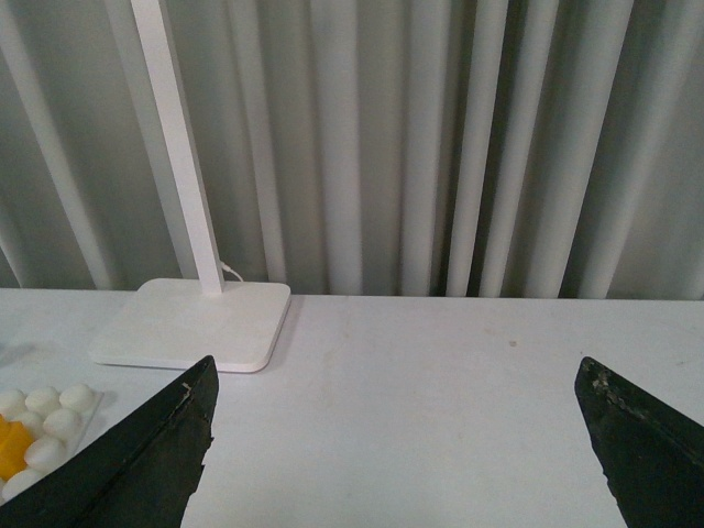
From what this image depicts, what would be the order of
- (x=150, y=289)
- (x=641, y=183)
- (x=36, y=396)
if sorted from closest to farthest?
(x=36, y=396), (x=641, y=183), (x=150, y=289)

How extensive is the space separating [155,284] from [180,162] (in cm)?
21.9

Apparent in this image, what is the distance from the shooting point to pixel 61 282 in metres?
0.705

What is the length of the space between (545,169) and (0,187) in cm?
74.4

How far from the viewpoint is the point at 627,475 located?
83mm

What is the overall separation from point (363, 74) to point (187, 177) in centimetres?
23.5

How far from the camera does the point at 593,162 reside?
21.09 inches

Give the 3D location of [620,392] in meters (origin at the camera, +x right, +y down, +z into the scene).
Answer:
(0.052, 0.024, 0.085)

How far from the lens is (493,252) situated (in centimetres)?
58.1

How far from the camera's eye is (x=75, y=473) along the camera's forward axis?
0.212ft

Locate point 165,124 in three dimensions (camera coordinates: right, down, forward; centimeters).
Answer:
(-19.4, -15.0, 45.3)

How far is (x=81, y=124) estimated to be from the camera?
1.866 ft

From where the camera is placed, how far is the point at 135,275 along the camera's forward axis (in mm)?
689

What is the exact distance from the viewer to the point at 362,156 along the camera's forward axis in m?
0.564

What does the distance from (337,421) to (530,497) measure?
0.177m

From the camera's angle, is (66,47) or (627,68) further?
(66,47)

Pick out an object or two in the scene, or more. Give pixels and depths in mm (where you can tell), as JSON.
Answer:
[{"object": "yellow block", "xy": [12, 446]}, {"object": "pleated curtain", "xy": [440, 132], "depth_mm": 523}]

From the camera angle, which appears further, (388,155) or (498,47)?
(388,155)
